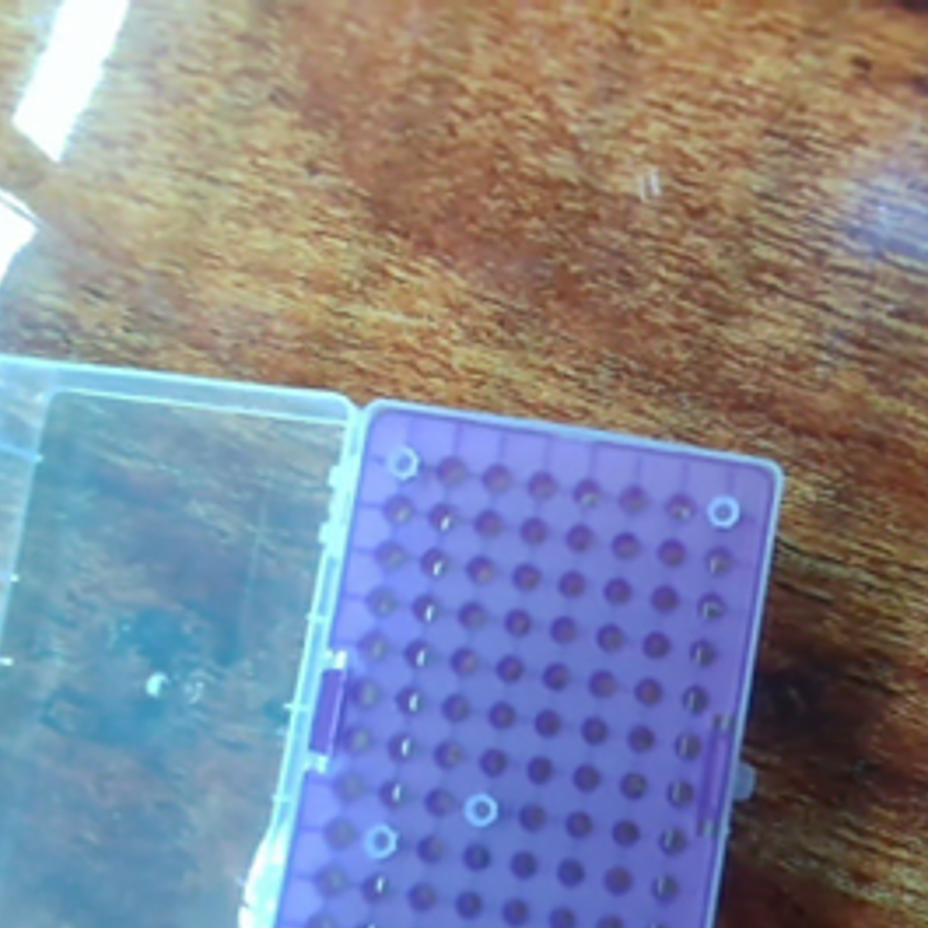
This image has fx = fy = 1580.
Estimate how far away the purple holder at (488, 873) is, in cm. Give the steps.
Physical size ≈ 8.5 cm
Edge pixels: (295, 711), (736, 788)
Size in the image = √((736 - 295)² + (788 - 711)²) = 448 px
Distance = focal length · physical size / size in the image = 1580 · 8.5 / 448 = 30.0 cm
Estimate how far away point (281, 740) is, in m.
0.343
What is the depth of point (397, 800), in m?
0.297
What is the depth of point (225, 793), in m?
0.342
